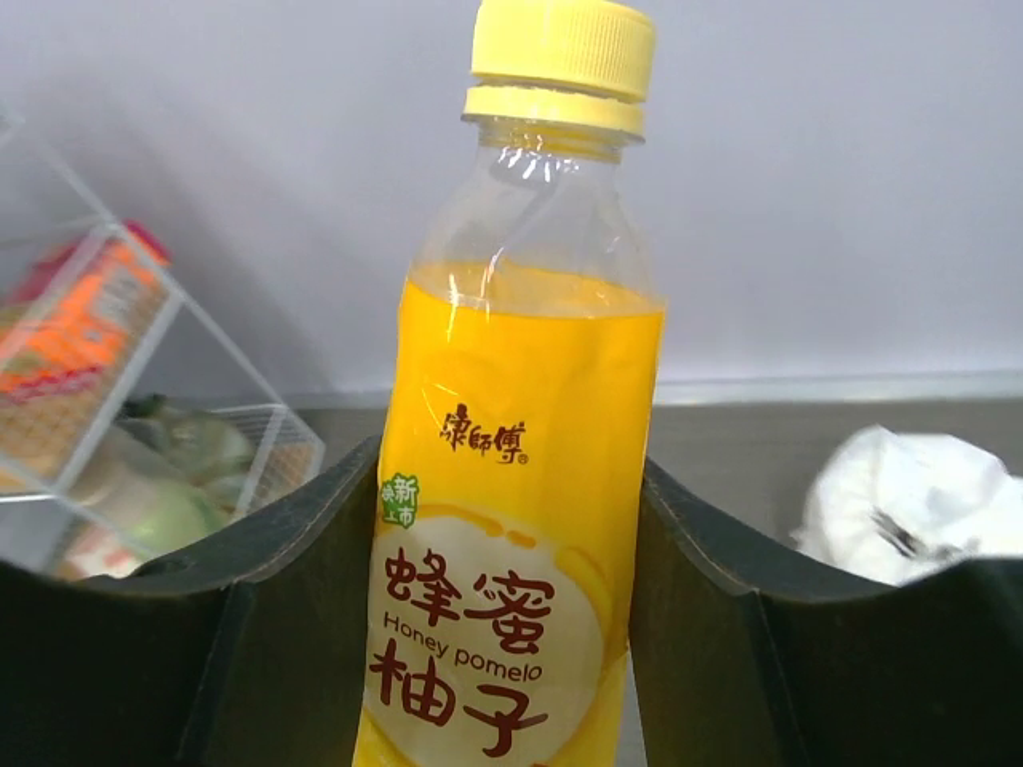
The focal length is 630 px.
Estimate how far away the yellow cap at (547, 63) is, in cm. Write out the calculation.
True size: about 3.1 cm
Edge pixels: (472, 53), (649, 77)
Size in pixels = sqrt((649 - 472)^2 + (77 - 53)^2) = 179 px
Distance from the camera = focal length * true size / size in pixels = 630 * 3.1 / 179 = 10.9 cm
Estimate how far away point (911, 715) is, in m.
0.044
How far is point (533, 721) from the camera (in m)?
0.114
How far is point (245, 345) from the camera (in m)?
0.716
